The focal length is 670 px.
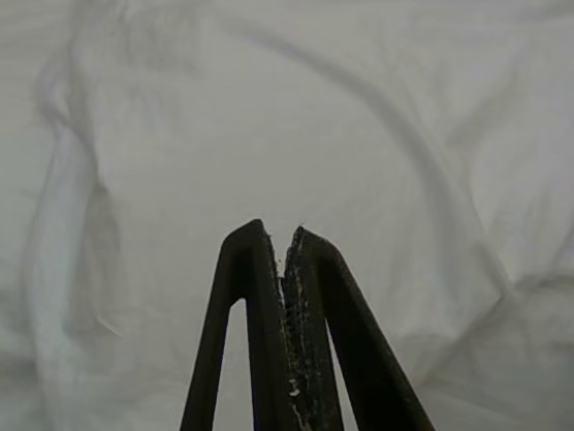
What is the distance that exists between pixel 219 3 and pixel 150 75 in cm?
7.0

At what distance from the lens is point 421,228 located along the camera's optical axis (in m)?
0.388

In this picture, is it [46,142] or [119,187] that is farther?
[46,142]

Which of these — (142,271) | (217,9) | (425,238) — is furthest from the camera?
(217,9)

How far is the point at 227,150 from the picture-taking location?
0.376m

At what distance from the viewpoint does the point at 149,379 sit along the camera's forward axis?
1.146ft

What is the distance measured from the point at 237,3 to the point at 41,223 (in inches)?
7.37

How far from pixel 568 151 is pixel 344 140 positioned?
0.146 m

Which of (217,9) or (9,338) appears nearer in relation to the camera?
(9,338)

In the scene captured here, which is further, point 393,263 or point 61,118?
point 61,118

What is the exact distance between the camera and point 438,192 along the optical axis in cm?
39.2

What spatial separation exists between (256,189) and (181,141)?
0.051 m

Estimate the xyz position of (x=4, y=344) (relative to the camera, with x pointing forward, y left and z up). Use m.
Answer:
(0.398, 0.177, -0.080)

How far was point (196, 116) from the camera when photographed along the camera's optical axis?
386 mm

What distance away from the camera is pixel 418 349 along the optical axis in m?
0.386

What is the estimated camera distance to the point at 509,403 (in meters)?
0.473

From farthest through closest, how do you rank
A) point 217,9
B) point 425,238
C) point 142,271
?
1. point 217,9
2. point 425,238
3. point 142,271

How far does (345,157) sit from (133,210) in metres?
0.122

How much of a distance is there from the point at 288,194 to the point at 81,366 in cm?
14.8

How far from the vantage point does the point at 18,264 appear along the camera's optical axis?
1.318 feet

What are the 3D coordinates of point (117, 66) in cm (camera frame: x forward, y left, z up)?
(43.0, 11.0, 9.4)

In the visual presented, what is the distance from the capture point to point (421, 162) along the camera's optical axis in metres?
0.394

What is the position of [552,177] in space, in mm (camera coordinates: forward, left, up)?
(420, -158, 22)
